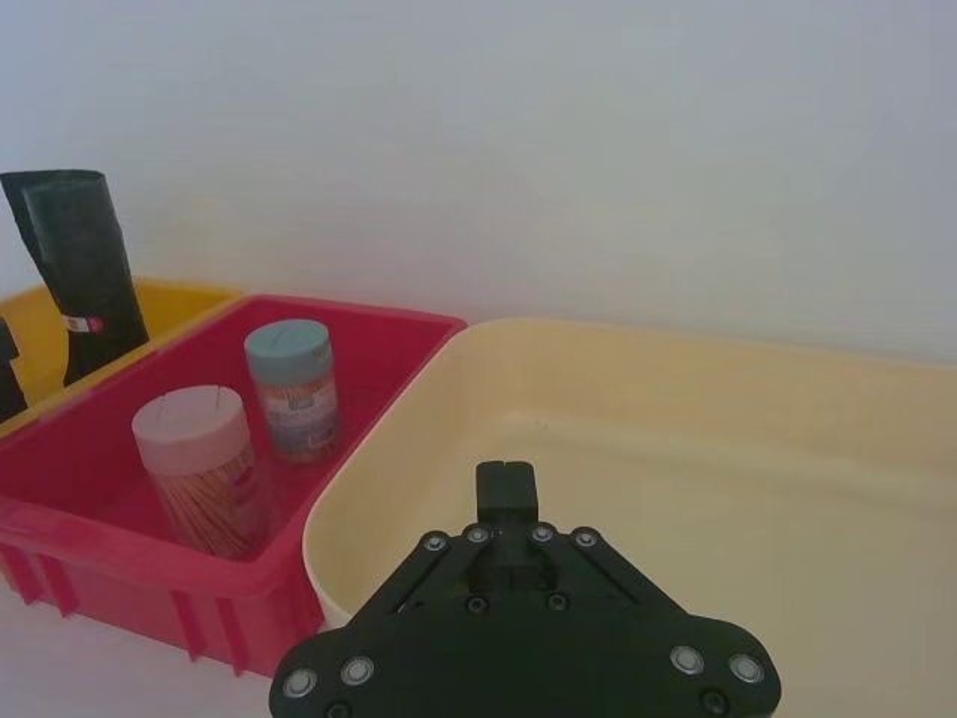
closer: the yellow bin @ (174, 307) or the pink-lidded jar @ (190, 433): pink-lidded jar
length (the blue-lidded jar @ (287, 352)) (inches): 3.4
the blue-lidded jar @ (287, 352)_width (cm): 4.4
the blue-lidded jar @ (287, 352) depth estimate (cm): 33.4
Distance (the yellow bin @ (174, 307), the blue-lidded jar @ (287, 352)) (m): 0.189
